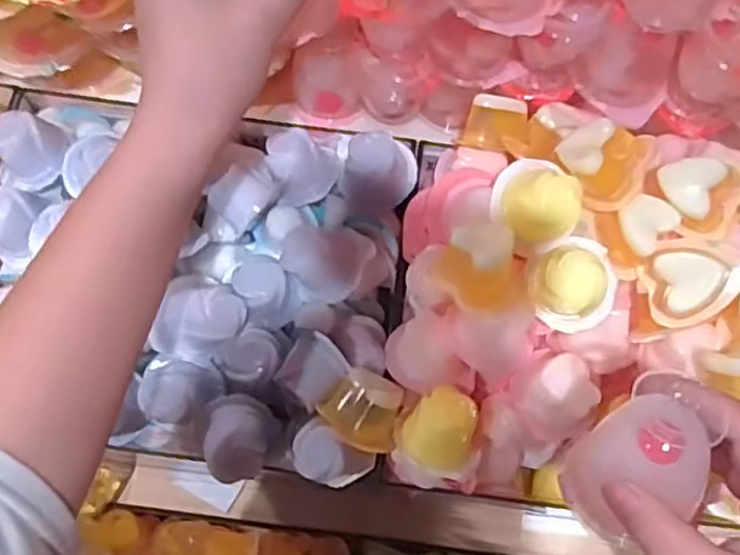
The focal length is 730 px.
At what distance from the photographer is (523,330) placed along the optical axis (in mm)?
462

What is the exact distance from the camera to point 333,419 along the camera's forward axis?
1.565 ft

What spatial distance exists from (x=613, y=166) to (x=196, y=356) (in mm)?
304

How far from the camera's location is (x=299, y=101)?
0.569 metres

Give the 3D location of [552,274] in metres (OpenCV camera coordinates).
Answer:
(0.111, -0.002, 0.440)

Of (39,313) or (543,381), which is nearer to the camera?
(39,313)

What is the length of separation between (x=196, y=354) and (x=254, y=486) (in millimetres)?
194

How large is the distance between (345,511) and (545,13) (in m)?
0.433

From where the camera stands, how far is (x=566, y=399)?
0.448 metres

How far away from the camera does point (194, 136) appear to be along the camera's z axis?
368 mm

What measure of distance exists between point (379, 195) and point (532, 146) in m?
0.114

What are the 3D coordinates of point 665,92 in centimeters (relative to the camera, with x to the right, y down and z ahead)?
(20.5, -12.8, 49.9)

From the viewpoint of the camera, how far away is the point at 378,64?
512 millimetres

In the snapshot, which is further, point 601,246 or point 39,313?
point 601,246

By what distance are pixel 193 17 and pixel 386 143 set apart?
7.12 inches

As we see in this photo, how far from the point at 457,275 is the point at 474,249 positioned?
0.084 ft

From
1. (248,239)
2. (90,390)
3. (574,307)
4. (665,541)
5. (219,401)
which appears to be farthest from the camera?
(248,239)

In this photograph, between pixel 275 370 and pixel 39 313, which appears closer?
pixel 39 313

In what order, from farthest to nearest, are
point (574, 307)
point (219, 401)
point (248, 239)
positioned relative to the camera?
point (248, 239)
point (219, 401)
point (574, 307)

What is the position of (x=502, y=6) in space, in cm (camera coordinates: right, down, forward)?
(8.1, -16.7, 44.5)

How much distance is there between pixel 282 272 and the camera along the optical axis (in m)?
0.511

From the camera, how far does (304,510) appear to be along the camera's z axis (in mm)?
636

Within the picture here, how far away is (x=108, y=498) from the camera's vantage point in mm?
629
